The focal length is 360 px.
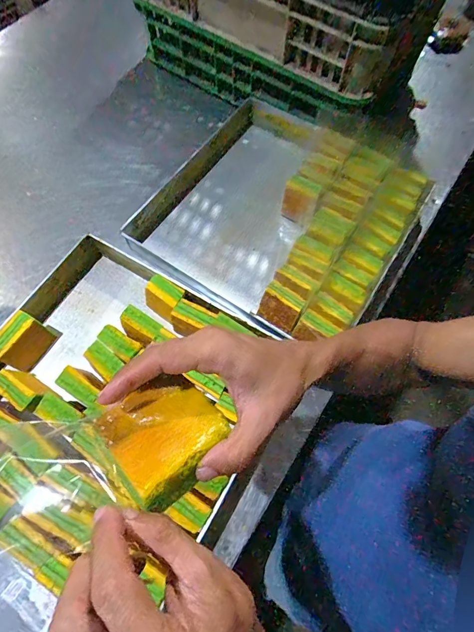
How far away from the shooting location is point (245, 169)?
2.637 ft

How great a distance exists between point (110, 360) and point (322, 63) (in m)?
0.627

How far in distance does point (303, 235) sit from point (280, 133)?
0.340 metres

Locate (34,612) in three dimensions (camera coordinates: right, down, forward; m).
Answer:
(-0.280, 0.409, 0.502)

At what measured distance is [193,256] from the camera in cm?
71.5

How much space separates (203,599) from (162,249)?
0.599 m

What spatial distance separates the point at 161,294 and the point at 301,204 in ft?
1.067

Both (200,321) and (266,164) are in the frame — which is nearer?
(200,321)

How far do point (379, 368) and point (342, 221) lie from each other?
364 mm

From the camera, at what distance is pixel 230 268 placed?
0.710 m

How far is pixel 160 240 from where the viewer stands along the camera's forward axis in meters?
0.713

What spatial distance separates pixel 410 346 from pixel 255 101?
0.653 m

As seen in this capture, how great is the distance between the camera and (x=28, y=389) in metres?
0.552

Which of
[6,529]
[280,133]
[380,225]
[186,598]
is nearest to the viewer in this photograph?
[186,598]

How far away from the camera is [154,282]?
2.010ft

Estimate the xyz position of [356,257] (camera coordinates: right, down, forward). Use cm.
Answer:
(20.6, -10.0, 62.5)

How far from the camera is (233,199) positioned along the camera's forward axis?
0.788 m

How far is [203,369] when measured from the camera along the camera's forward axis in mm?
243

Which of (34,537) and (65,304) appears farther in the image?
(65,304)

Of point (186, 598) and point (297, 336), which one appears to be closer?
point (186, 598)

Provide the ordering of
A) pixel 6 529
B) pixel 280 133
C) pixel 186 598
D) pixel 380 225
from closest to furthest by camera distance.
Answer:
1. pixel 186 598
2. pixel 6 529
3. pixel 380 225
4. pixel 280 133

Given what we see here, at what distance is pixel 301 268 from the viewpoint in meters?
0.618

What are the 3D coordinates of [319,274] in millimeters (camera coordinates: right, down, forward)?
(139, -70, 615)
